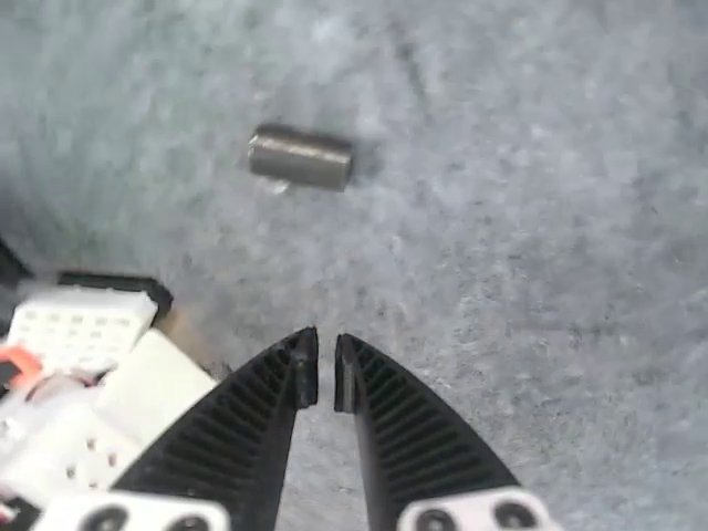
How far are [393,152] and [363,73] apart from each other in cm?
2.9

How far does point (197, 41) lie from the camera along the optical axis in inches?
6.71

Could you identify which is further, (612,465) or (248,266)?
(612,465)

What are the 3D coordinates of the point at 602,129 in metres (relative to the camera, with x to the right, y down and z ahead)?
(0.082, -0.047, 0.173)

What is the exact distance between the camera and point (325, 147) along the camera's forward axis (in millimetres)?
177

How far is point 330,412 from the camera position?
0.803ft

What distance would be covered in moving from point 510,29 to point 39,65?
16.6 cm

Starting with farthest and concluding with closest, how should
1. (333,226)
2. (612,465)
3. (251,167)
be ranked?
1. (612,465)
2. (333,226)
3. (251,167)

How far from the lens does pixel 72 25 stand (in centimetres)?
17.3

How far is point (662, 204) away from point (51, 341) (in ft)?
0.780

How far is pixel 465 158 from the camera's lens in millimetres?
183

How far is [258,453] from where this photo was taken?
0.088 metres

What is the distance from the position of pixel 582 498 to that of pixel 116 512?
0.247 m

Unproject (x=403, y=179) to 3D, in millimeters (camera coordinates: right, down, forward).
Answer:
(14, -33, 189)

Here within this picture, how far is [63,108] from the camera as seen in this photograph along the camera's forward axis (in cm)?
18.7

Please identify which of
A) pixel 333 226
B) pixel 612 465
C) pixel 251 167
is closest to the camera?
pixel 251 167

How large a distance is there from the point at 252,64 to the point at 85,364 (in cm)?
13.3

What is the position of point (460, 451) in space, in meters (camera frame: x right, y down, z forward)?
(0.017, 0.033, 0.089)

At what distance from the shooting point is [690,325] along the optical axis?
203 millimetres

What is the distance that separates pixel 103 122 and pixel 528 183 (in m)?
0.160

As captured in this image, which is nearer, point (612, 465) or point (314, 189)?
point (314, 189)

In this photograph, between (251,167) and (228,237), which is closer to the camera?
(251,167)

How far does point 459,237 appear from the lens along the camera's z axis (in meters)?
0.197
